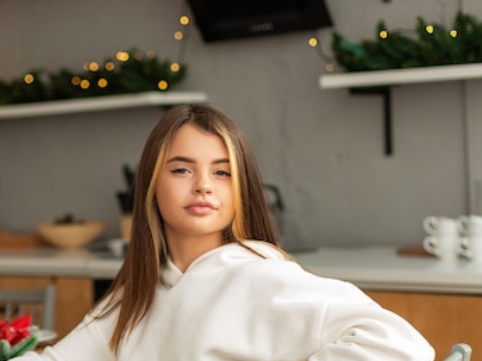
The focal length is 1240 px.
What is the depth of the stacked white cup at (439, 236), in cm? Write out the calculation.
Opposite edges: (442, 216), (442, 261)
Actual size ≈ 11.8 cm
Size in pixels = 261 - 216 = 45 px
Depth = focal length * actual size / size in pixels = 1240 * 11.8 / 45 = 325.2 cm
